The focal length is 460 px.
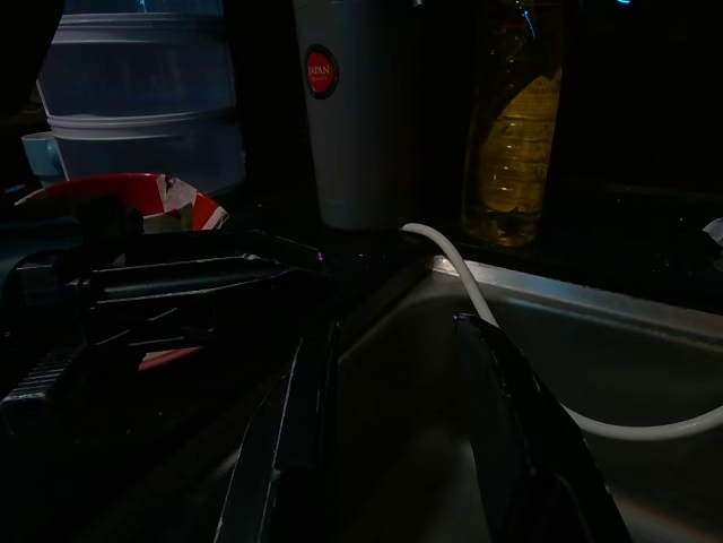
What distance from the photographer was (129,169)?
53.0cm

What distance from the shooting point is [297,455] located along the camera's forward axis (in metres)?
0.07

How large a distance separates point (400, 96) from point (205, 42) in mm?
275

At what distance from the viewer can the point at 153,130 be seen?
0.52 m

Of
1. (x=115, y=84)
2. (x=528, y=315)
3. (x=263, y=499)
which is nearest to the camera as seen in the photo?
(x=263, y=499)

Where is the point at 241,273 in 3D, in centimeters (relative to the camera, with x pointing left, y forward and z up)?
(4.0, 15.4, -0.3)

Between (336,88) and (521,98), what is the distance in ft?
0.54

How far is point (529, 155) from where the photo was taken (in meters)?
0.41

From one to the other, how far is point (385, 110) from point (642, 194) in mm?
252

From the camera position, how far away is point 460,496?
1.411 ft

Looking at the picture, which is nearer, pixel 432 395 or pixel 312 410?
pixel 312 410

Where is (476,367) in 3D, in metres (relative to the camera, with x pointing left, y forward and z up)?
(-0.024, 0.094, -0.022)

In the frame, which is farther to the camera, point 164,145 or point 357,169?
point 164,145

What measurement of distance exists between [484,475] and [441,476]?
40.3 centimetres

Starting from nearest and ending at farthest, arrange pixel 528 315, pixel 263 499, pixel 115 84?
pixel 263 499, pixel 528 315, pixel 115 84

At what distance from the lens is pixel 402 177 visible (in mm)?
450

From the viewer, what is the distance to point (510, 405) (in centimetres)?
7.6

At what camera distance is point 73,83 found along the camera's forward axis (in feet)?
1.63

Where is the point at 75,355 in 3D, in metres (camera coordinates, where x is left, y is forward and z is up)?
(0.092, 0.147, -0.030)

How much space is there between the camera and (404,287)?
1.382 ft

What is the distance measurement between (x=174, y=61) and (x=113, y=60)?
0.06 m

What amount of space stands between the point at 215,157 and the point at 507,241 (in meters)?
0.37

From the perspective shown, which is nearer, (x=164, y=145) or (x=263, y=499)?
(x=263, y=499)
